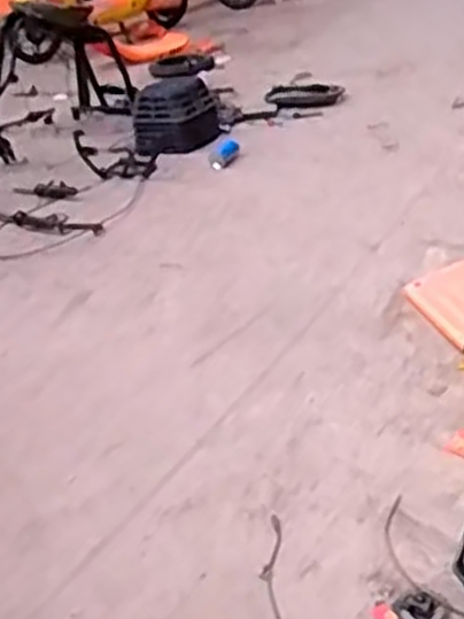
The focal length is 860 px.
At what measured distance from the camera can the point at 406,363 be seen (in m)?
2.030

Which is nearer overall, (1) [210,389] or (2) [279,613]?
(2) [279,613]

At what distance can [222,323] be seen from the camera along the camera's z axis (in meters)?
2.346

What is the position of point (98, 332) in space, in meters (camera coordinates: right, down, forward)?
(-0.354, 0.061, 2.334)

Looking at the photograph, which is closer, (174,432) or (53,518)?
(53,518)

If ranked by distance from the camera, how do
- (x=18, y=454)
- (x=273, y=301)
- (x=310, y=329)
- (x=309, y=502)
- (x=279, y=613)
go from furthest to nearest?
1. (x=273, y=301)
2. (x=310, y=329)
3. (x=18, y=454)
4. (x=309, y=502)
5. (x=279, y=613)

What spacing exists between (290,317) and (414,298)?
1.109ft

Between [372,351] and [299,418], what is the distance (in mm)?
309

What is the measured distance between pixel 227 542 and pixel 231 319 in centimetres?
90.5

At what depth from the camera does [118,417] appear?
1.941 metres

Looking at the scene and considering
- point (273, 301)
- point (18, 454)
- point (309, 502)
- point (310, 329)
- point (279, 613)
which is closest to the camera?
point (279, 613)

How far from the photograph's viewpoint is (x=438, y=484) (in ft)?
5.254

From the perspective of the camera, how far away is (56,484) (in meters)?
1.738

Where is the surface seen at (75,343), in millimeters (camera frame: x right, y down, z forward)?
(-406, 90, 2289)

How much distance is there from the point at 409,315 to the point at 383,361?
24.3 centimetres

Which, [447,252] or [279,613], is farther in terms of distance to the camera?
[447,252]

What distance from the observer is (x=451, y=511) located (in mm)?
1529

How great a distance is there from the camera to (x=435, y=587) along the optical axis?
4.519 ft

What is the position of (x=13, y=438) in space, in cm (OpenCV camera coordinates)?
(-47.2, 27.9, 191.8)

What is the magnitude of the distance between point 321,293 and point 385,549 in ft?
3.449

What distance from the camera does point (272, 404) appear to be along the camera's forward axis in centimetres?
192.3

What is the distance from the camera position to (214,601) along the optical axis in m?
1.419

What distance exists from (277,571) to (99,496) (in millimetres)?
406
